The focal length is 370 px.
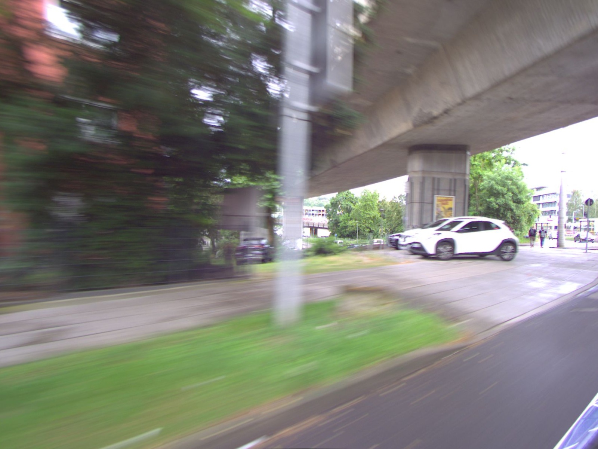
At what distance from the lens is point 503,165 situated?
41.2m

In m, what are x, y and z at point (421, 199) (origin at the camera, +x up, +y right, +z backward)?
(1.56, 7.82, -23.59)

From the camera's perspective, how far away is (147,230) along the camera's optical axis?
22.6 feet

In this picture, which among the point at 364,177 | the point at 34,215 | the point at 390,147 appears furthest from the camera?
the point at 364,177

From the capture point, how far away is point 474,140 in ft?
75.7

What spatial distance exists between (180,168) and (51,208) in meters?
2.53

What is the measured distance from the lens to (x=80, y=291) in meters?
6.62

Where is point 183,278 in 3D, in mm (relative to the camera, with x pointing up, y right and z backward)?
(-1155, -2557, -8299)

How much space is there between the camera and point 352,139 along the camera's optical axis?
7278 millimetres

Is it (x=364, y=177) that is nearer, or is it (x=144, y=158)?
(x=144, y=158)

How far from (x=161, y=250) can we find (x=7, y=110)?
3333mm

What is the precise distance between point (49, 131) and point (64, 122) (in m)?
0.78

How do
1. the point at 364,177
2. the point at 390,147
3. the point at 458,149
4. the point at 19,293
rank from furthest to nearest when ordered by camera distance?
the point at 364,177 → the point at 390,147 → the point at 458,149 → the point at 19,293

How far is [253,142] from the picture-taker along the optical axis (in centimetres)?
605

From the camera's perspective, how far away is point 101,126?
6.79 m

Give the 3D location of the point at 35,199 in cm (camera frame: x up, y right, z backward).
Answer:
(40, -430, -615)

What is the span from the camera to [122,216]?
258 inches

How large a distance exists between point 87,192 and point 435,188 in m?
21.3

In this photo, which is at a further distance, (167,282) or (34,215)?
(167,282)

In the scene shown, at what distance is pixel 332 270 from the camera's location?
9454 mm

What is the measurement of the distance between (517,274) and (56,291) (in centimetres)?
1070

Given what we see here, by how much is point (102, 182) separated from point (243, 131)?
105 inches

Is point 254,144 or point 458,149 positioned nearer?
point 254,144
